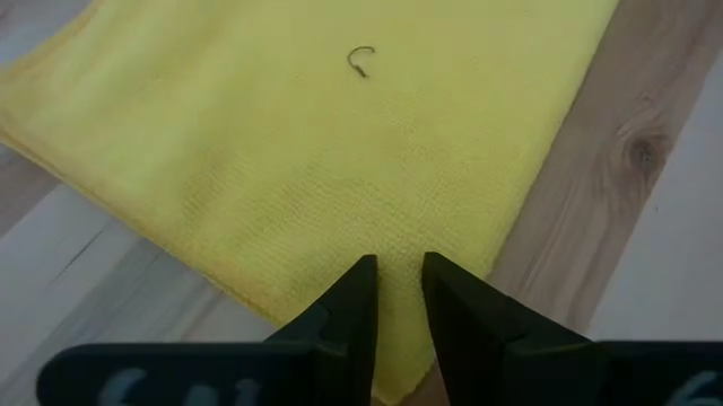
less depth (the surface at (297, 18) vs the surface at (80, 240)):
The surface at (80, 240)
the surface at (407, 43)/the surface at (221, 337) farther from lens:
The surface at (407, 43)
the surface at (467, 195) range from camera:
5 in
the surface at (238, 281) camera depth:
4 in
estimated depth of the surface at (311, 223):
5 in
